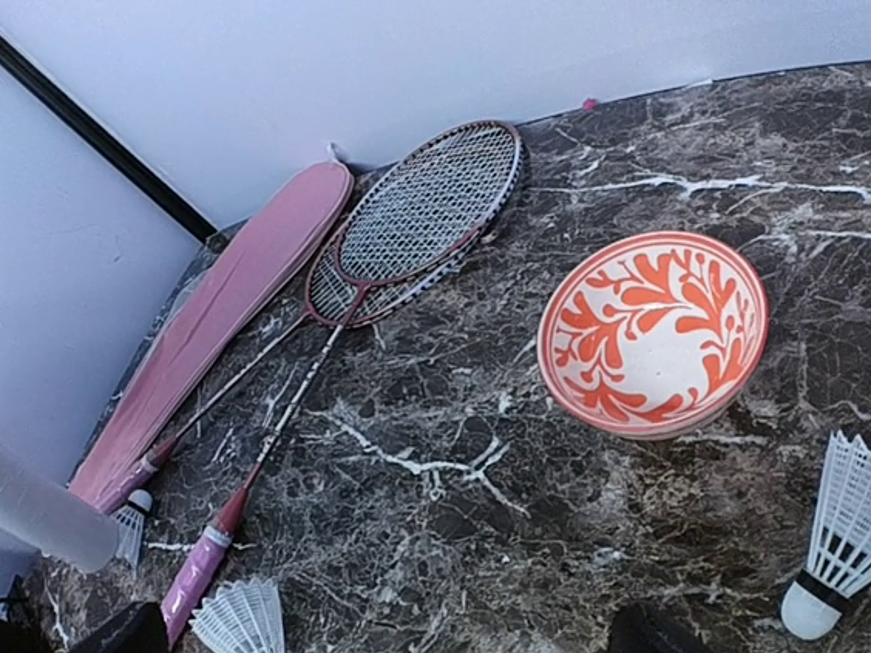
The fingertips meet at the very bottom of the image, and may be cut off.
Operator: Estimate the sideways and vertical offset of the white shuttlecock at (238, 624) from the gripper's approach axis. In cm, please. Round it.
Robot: 9 centimeters left, then 18 centimeters down
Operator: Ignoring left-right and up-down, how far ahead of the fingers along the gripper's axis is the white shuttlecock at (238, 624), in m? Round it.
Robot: about 0.14 meters
